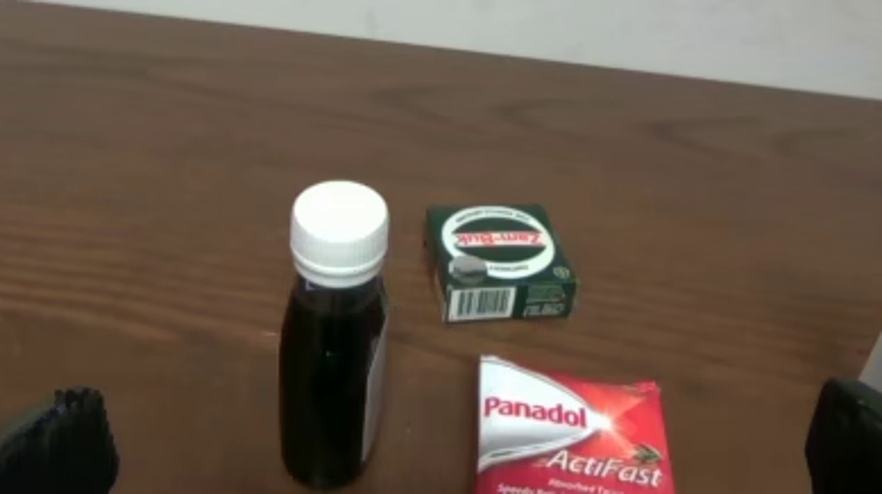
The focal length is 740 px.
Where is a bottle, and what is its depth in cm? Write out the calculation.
Location: (334, 327)
Edges: (283, 332), (385, 338)
Size in the image = √((385 - 283)² + (338 - 332)²) = 102 px
Actual size ≈ 3.3 cm
Distance from the camera = focal length × actual size / size in the image = 740 × 3.3 / 102 = 23.9 cm
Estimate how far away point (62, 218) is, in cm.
38.2
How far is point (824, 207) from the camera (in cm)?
46.8
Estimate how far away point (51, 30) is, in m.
0.574
